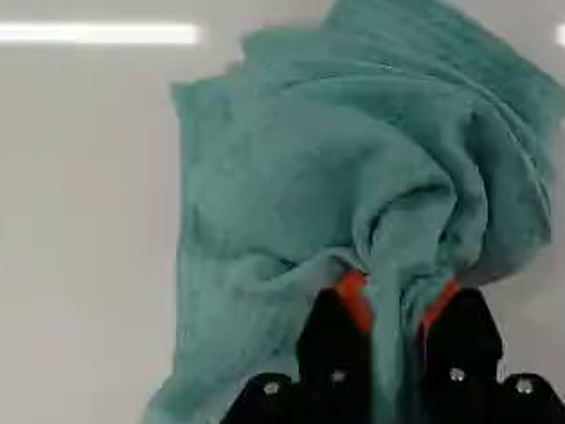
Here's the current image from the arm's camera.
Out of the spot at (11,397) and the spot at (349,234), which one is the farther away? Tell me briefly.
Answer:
Looks like the spot at (11,397).
